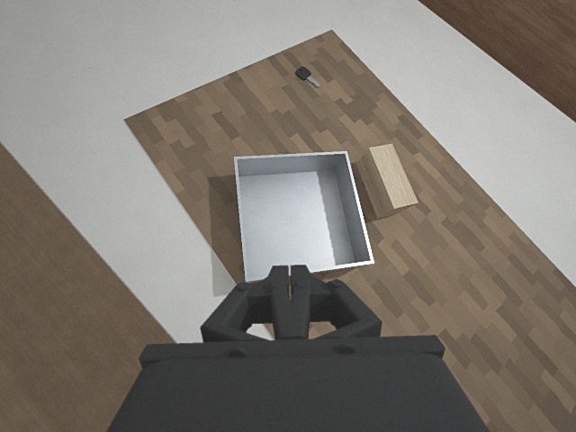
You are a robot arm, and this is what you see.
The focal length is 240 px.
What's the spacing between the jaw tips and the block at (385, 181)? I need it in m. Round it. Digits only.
0.23
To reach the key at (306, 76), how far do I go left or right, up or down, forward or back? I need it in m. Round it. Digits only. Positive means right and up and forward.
(0.03, 0.14, 0.35)
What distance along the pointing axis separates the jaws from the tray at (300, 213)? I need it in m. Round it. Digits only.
0.19
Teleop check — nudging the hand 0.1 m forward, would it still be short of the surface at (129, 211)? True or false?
true
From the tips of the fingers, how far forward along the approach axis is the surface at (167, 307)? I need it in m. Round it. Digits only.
0.11
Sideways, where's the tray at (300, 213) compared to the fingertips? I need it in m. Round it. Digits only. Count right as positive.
0.02
